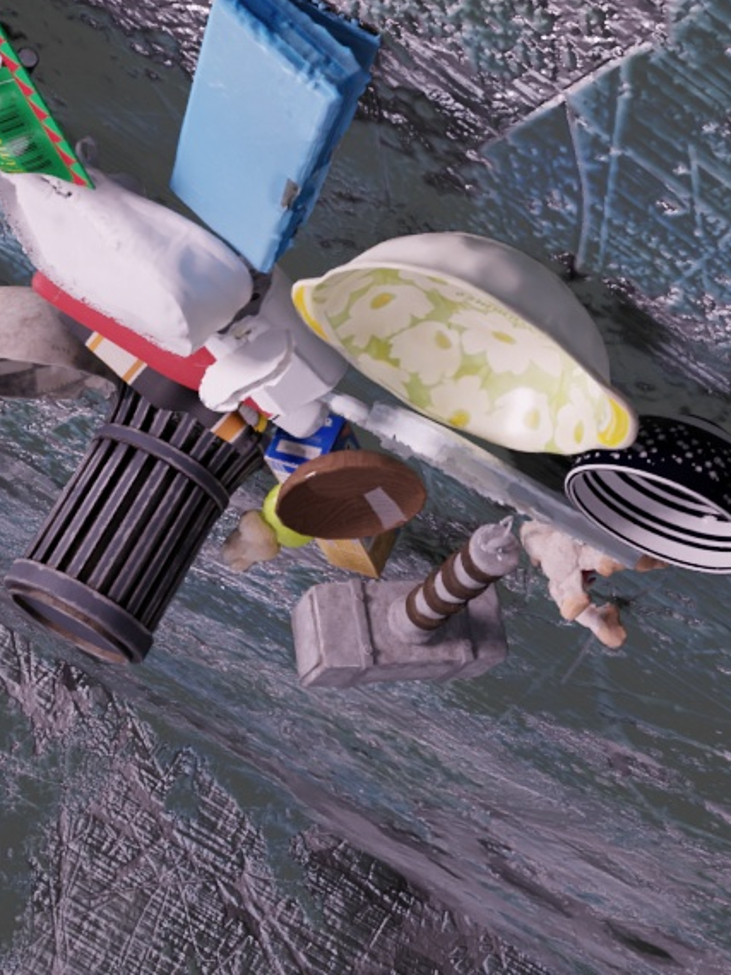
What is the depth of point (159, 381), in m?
1.188
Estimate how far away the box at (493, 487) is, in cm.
109.0
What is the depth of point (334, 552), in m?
1.297
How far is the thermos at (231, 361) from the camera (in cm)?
115.8
